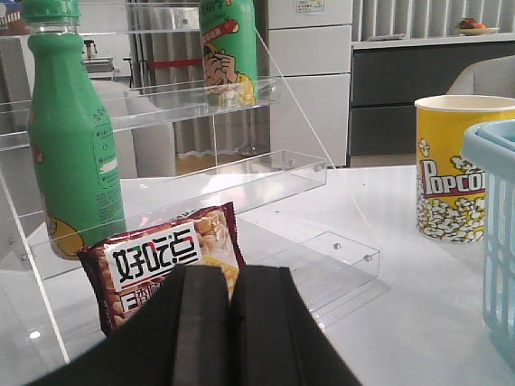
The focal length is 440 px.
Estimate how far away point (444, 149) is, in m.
0.543
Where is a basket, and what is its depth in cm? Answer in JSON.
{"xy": [501, 226], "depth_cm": 35.1}
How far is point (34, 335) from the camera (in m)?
0.447
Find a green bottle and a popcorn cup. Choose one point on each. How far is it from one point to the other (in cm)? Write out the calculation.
Green bottle: pixel (72, 144), depth: about 34.4 cm
Popcorn cup: pixel (453, 167), depth: about 54.3 cm
Difference across the image: about 39.2 cm
Depth difference = 54.3 - 34.4 = 19.9 cm
Straight-line distance = sqrt(difference across the image^2 + depth difference^2) = sqrt(39.2^2 + 19.9^2) = 44.0 cm
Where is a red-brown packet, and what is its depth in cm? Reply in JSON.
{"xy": [164, 258], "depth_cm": 36.1}
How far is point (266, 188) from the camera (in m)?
0.484
